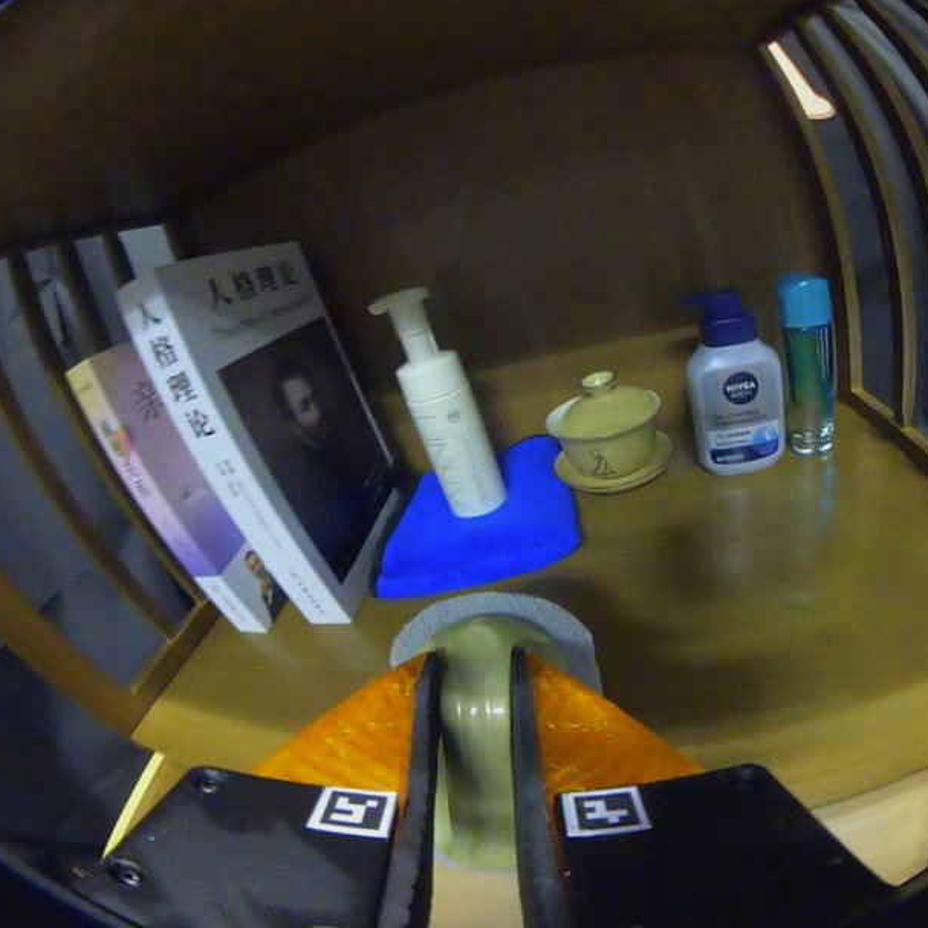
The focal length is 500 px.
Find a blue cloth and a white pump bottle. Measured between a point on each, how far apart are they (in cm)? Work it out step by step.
Blue cloth: at (448, 551), depth ≈ 30.5 cm
White pump bottle: at (434, 382), depth ≈ 30.6 cm
Gap in the image plane ≈ 12.0 cm
Depth gap = 30.6 - 30.5 = 0.1 cm
Distance = sqrt(gap in the image plane^2 + depth gap^2) = sqrt(12.0^2 + 0.1^2) = 12.0 cm
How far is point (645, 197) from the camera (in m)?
0.314
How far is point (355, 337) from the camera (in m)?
0.402
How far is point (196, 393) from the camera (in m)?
0.222
